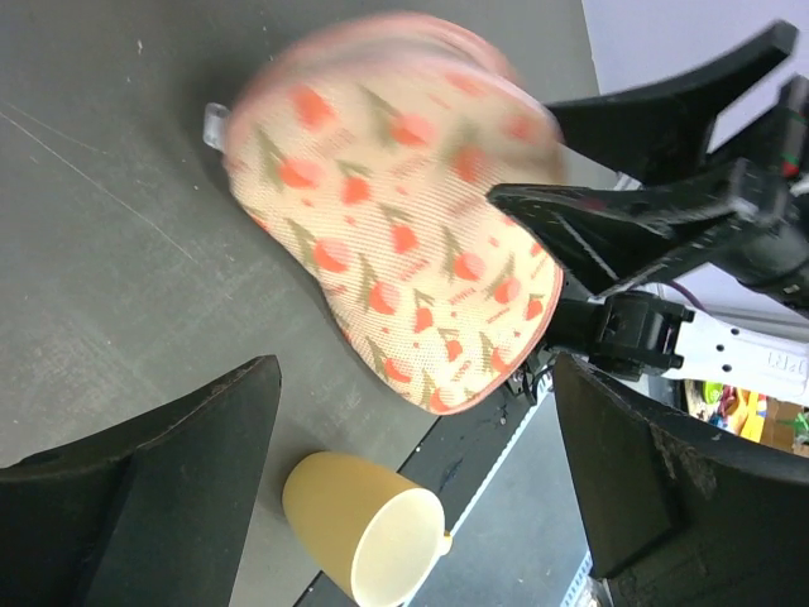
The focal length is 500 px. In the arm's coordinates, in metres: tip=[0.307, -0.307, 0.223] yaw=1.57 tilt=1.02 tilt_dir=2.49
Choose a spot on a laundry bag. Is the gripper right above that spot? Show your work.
Laundry bag: pixel (405, 228)
Spot straight below the gripper: (179, 306)
Error right in the image ≈ 0.111 m
Error up in the image ≈ 0.046 m
Image right, in the arm's axes = (cos(yaw), sin(yaw)) = (cos(1.57), sin(1.57)) = (0.001, 1.000)
Image up, in the arm's axes = (-sin(yaw), cos(yaw)) = (-1.000, 0.001)
Move = error right · image right + error up · image up = 0.111 · (0.001, 1.000) + 0.046 · (-1.000, 0.001) = (-0.046, 0.111) m
Goal = tip + move = (0.307, -0.307) + (-0.046, 0.111) = (0.261, -0.196) m
Distance to move = √((-0.046)² + 0.111²) = 0.120 m
Lined up (within 0.02 m)? 0.120 ≥ 0.02, so no
